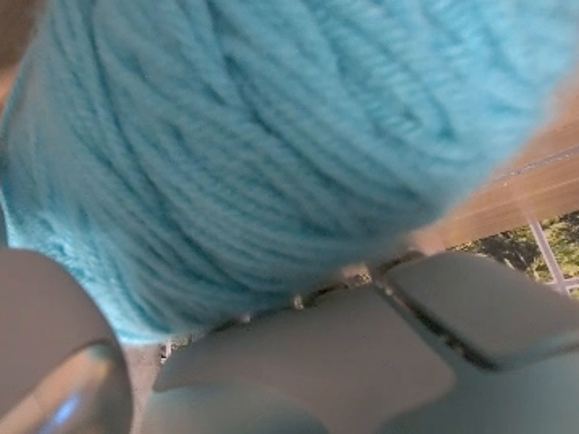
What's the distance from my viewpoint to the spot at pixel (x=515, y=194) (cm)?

I'd say 44.5 cm.

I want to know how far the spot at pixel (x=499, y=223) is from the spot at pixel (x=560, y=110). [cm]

I get 29.4 cm.

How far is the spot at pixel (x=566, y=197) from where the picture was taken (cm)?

Approximately 50.1 cm.

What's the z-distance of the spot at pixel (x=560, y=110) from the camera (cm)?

Close to 28.9 cm.

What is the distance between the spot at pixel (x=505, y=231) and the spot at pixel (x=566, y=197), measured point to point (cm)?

Approximately 12.0 cm.

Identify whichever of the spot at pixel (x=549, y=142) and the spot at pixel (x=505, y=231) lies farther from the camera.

The spot at pixel (x=505, y=231) is deeper.

